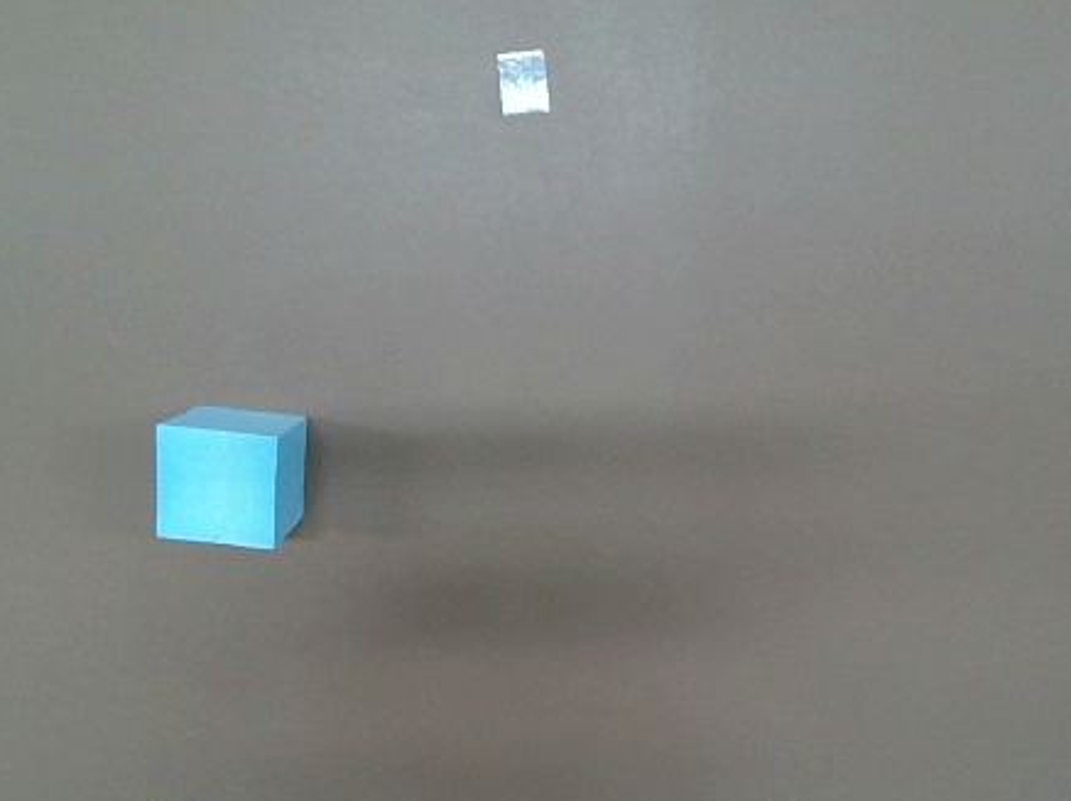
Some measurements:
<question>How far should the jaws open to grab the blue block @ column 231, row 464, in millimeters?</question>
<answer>about 72 mm</answer>
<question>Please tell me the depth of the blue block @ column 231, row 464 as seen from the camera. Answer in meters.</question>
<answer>about 0.474 m</answer>
